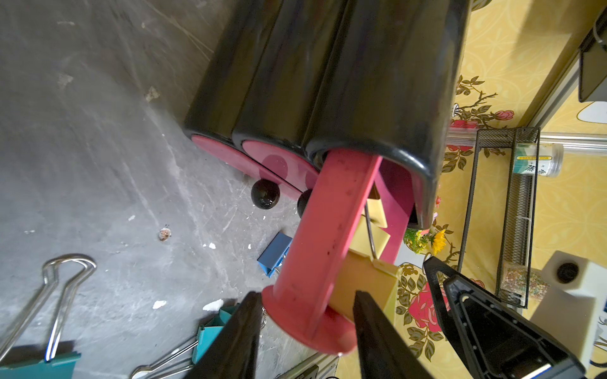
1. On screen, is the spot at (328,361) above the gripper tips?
No.
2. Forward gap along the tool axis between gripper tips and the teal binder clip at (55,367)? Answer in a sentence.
Along where the gripper points, the separation between its tips and the teal binder clip at (55,367) is 5 millimeters.
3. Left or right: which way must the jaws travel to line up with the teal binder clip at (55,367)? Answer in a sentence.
The teal binder clip at (55,367) is positioned to the gripper's left.
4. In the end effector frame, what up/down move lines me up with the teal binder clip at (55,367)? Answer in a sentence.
Looking through the wrist camera, the vertical separation between the gripper's forward line and the teal binder clip at (55,367) is 64 millimeters down.
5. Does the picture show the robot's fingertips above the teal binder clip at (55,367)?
Yes.
